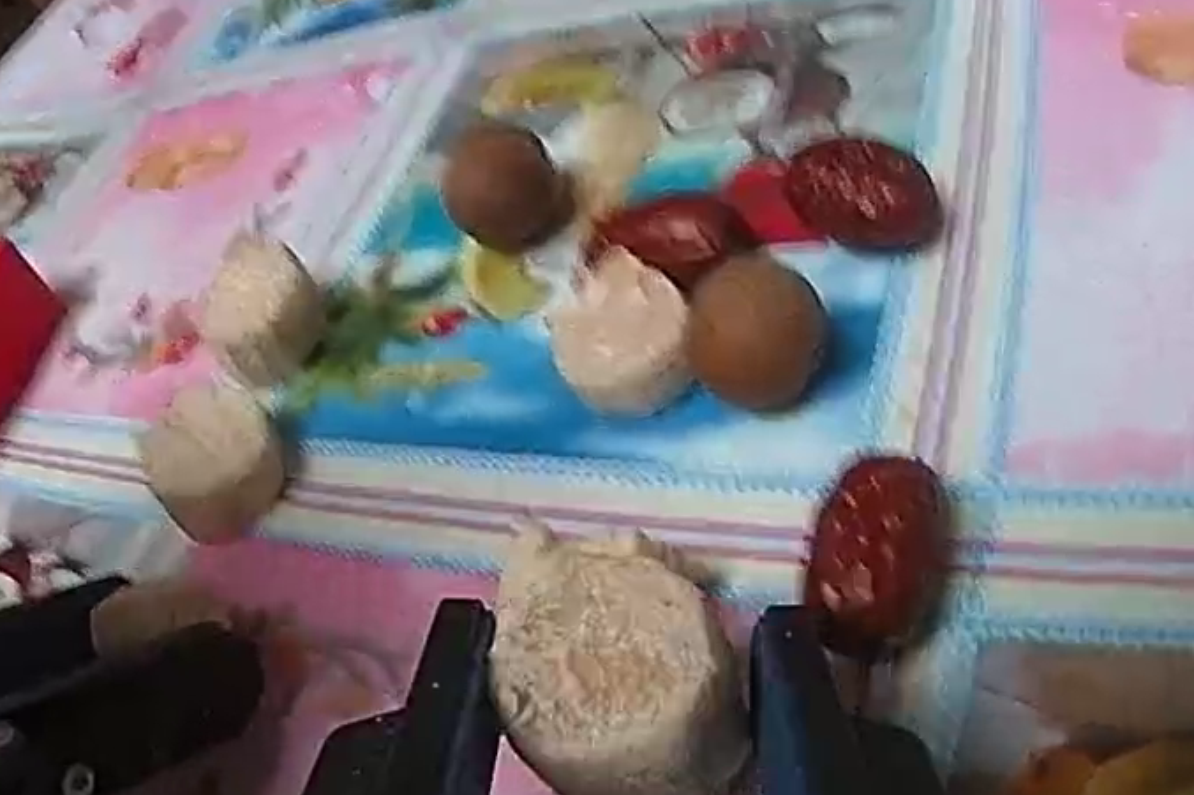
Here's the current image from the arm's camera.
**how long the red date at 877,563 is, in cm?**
2.6

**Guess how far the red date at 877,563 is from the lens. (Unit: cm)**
12.9

